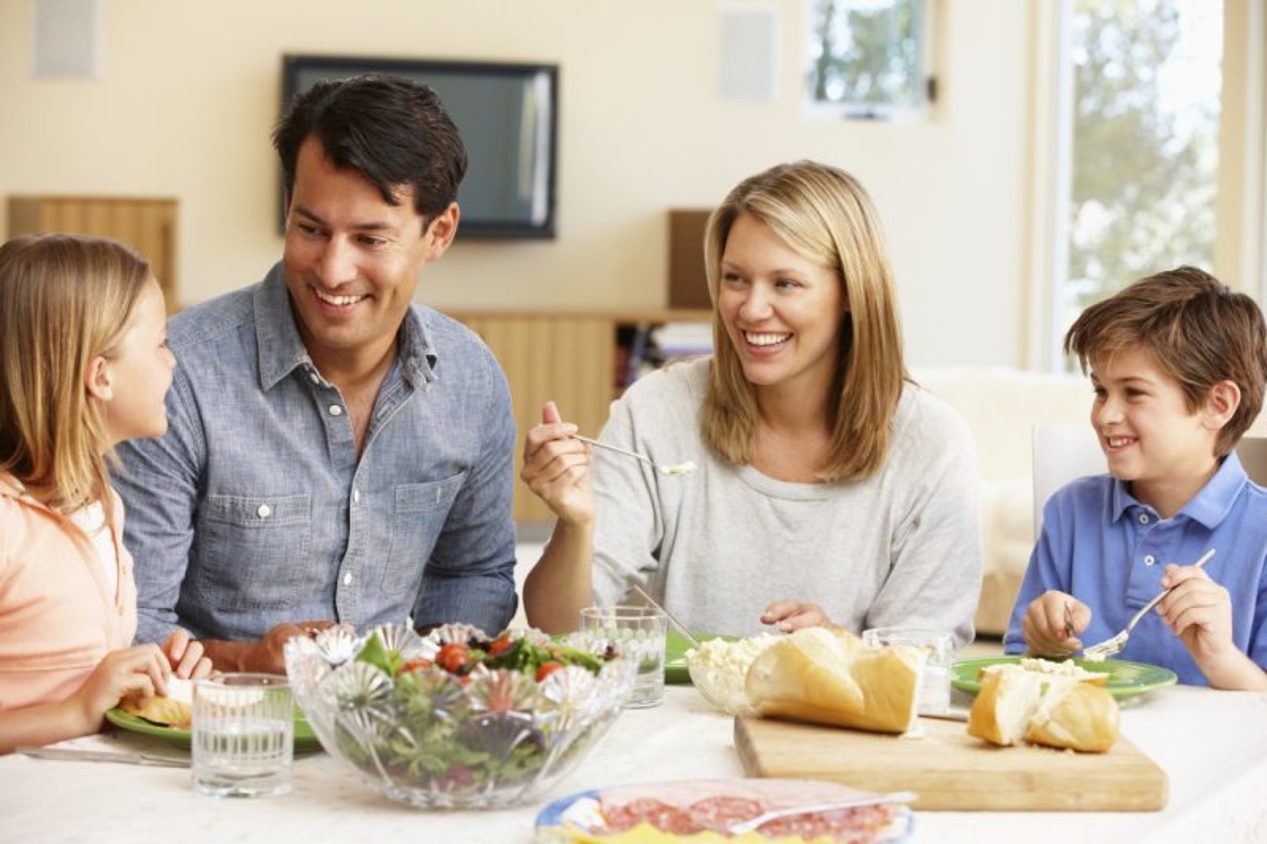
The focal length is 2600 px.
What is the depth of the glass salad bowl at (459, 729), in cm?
180.2
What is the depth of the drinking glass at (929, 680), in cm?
214.0
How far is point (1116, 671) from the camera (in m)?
2.325
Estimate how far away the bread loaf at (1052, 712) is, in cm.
195.8
